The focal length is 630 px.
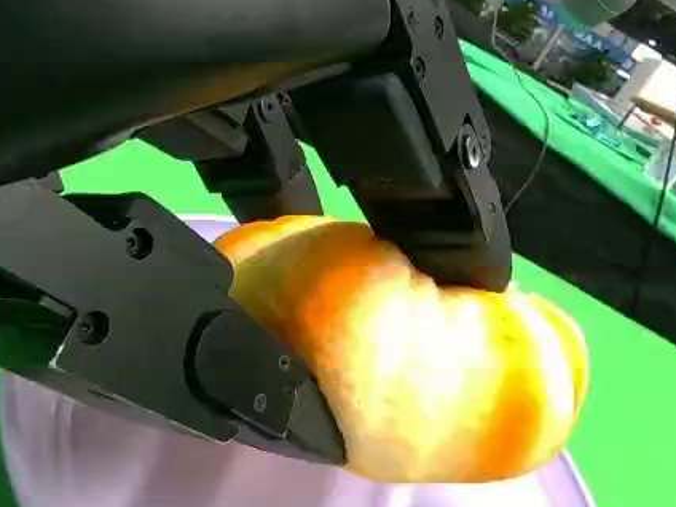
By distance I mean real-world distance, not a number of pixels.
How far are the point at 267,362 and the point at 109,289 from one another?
31 millimetres

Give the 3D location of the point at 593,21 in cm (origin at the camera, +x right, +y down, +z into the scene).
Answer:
(60.5, -55.2, 140.6)

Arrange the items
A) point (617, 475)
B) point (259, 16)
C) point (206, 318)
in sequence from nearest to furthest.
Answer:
1. point (259, 16)
2. point (206, 318)
3. point (617, 475)

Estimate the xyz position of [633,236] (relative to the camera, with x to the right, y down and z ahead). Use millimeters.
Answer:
(395, -22, 806)

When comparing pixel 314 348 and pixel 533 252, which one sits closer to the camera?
pixel 314 348

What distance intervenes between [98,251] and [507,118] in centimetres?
75.0

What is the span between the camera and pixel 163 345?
0.097m

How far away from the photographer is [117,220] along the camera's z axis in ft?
0.307

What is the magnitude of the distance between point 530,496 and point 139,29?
8.62 inches

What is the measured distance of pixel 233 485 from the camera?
18.1cm

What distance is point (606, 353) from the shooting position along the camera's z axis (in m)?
0.425

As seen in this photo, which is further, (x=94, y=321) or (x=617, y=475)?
(x=617, y=475)

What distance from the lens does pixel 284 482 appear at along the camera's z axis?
0.624 feet

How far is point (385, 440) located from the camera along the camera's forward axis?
5.01 inches

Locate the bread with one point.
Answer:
(426, 361)

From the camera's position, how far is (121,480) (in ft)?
0.541

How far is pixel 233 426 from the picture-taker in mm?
108
